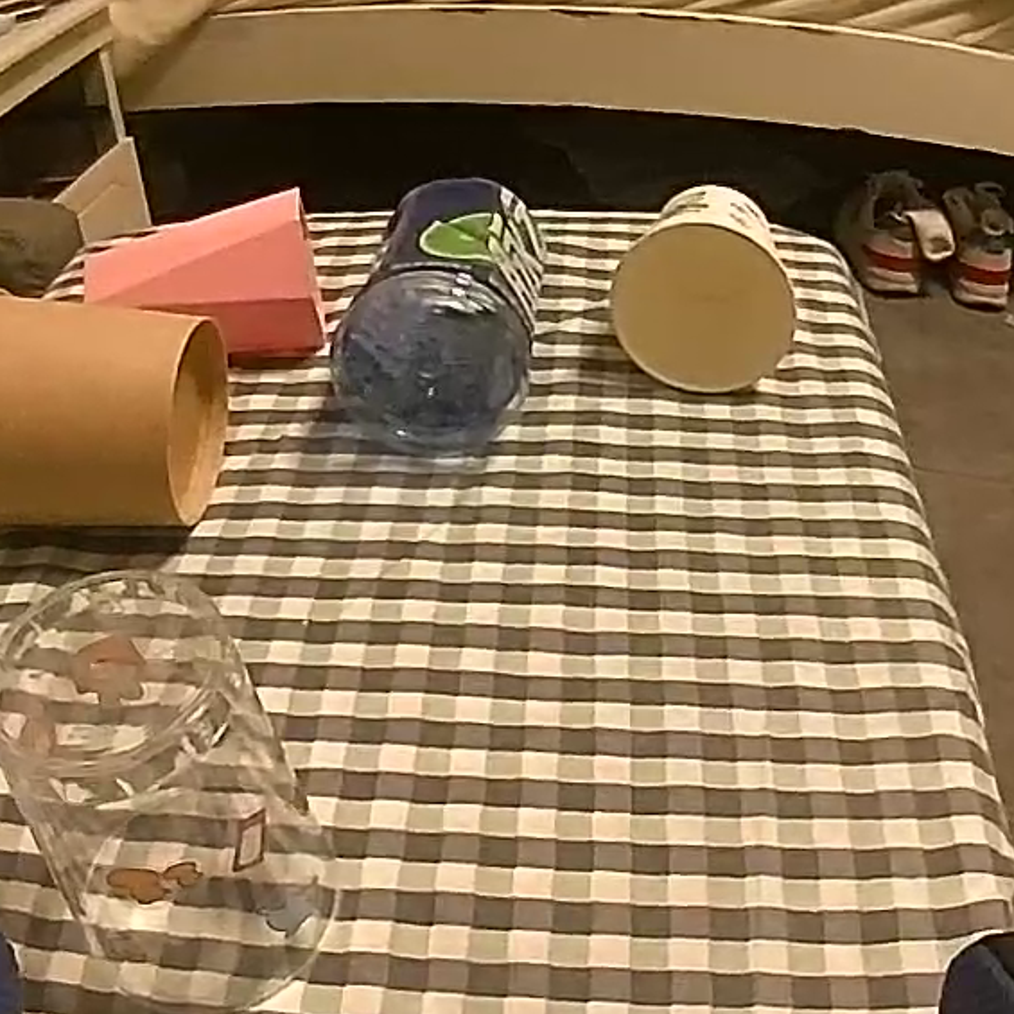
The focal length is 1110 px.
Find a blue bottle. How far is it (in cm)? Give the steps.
Pixel: (431, 358)
Edges: (372, 274), (532, 358)
Apparent span = √((532 − 372)² + (358 − 274)²) = 181 px
Physical span ≈ 6.4 cm
Distance from the camera = focal length × physical span / apparent span = 1110 × 6.4 / 181 = 39.2 cm
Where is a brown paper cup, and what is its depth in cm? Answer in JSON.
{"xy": [61, 413], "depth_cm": 33.4}
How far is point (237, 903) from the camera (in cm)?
24.1
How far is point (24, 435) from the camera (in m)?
0.335
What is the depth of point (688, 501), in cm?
38.3
